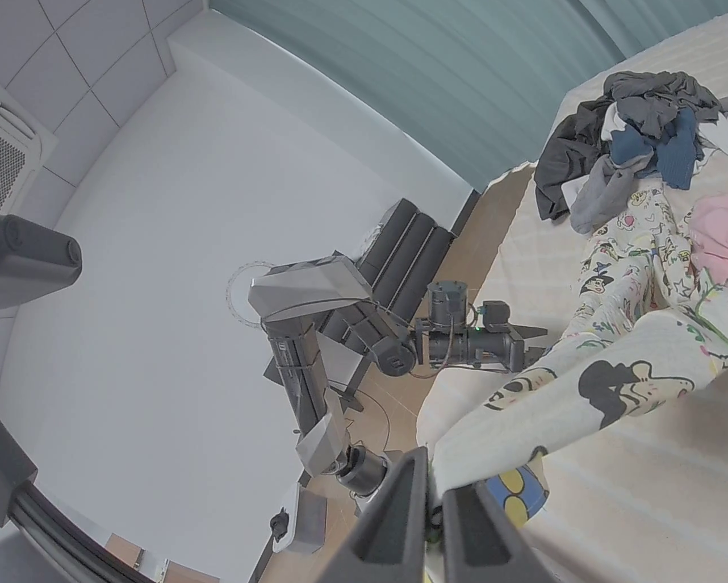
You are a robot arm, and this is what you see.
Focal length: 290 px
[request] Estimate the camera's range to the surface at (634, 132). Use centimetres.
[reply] 35.6
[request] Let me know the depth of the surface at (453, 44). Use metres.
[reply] 1.302
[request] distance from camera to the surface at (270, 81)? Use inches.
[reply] 76.9
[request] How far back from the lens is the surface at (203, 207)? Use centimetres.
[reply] 217.9
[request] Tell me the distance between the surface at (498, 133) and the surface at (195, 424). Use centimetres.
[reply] 310.0
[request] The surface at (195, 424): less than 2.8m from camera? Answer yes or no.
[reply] yes
